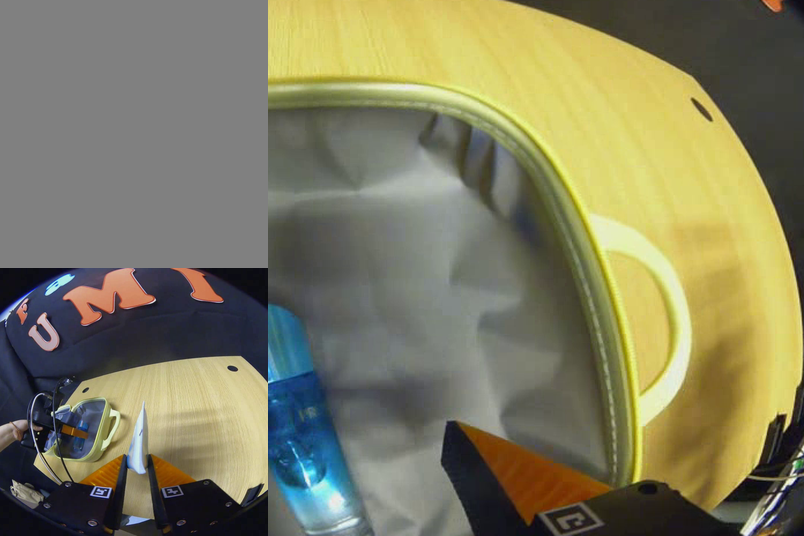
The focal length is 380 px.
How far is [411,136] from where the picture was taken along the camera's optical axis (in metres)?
0.185

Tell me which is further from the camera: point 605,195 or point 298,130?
point 605,195

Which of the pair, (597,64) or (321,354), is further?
(597,64)

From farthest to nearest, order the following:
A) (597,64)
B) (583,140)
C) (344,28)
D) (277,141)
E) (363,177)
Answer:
1. (597,64)
2. (583,140)
3. (344,28)
4. (363,177)
5. (277,141)

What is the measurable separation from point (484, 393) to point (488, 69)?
333 millimetres

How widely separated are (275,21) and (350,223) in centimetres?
26.6

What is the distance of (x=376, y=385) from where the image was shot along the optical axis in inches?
6.55

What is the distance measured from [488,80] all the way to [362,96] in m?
0.209

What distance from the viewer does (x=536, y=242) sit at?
7.74 inches

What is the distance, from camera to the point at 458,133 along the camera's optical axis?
18.6 cm

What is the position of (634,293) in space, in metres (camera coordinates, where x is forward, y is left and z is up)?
(0.331, -0.093, -0.023)

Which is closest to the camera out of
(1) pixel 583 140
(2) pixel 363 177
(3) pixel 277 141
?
(3) pixel 277 141

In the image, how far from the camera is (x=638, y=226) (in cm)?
37.5

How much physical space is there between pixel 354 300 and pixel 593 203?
0.788 feet

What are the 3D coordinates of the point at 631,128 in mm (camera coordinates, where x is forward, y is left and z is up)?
(447, -144, 193)

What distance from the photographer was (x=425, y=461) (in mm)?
169

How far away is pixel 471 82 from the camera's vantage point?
1.010ft

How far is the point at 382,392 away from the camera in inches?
6.58

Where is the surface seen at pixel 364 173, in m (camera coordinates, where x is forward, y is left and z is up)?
(0.189, 0.094, 0.063)

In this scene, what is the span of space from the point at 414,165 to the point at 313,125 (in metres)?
0.063

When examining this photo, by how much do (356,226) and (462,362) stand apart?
10.5 centimetres

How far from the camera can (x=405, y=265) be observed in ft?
0.638
